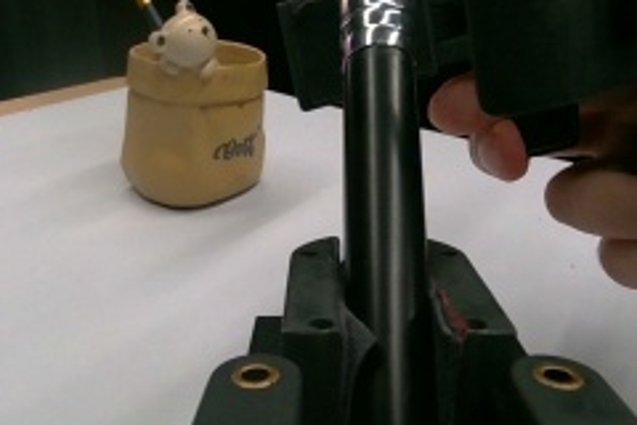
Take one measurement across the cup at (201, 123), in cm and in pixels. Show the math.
Physical size ≈ 7.4 cm
Edges: (126, 120), (262, 126)
Apparent size = sqrt((262 - 126)^2 + (126 - 120)^2) = 136 px
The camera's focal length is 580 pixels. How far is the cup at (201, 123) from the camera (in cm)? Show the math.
Distance from the camera = focal length * physical size / apparent size = 580 * 7.4 / 136 = 31.6 cm
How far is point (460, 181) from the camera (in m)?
0.40
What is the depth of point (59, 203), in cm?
32.3
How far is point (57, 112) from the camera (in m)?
0.46
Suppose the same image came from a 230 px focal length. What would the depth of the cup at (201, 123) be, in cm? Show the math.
Distance from the camera = focal length * physical size / apparent size = 230 * 7.4 / 136 = 12.5 cm
